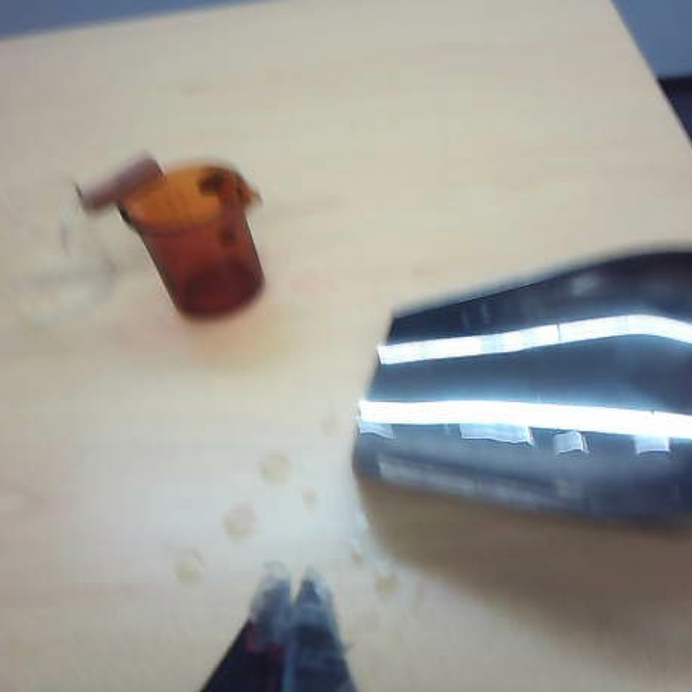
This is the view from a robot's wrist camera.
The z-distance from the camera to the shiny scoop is 25.2 centimeters.
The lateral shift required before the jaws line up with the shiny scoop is 11.0 centimeters right.
